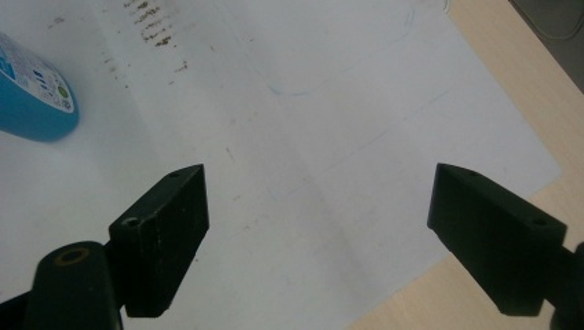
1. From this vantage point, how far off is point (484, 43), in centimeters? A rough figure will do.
Around 31 centimeters.
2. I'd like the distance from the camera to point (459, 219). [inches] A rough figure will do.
Around 3 inches.
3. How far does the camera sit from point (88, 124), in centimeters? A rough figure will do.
Around 27 centimeters.
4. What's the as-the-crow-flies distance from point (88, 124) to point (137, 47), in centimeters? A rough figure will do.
Around 9 centimeters.
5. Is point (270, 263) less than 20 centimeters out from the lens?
Nope.
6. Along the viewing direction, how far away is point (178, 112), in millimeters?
Around 276 millimeters.
